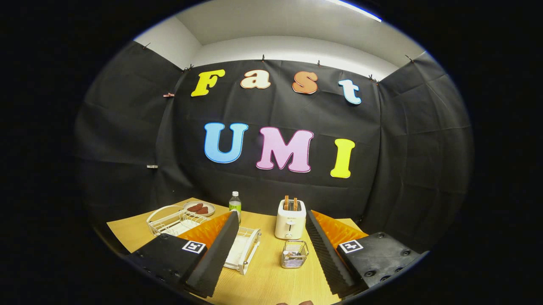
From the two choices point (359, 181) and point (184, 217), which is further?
point (359, 181)

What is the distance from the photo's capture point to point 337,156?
0.865 meters

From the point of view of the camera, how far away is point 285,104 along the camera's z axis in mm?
872

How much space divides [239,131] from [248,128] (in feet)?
0.200

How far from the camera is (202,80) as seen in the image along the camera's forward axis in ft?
2.928

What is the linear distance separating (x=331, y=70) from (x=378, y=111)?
1.805 ft

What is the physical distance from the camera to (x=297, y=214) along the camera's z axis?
51.5 centimetres

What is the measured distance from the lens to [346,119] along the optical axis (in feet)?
2.844

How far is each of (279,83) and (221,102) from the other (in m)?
0.450

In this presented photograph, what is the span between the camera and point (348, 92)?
0.870m

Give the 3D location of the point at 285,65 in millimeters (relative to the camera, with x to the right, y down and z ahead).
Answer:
(77, -859, 879)

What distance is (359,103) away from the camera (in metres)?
0.870

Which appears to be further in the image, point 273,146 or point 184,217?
point 273,146

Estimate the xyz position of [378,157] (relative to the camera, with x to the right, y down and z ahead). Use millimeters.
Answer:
(798, -4, 865)

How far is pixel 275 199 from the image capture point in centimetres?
86.3

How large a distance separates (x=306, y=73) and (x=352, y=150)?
0.758 m

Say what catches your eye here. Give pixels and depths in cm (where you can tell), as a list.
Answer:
- white toaster (290,220): 49.8 cm
- white dish rack (250,254): 37.9 cm
- bottle (235,205): 58.4 cm
- counter (263,279)
- small wire basket (295,254)
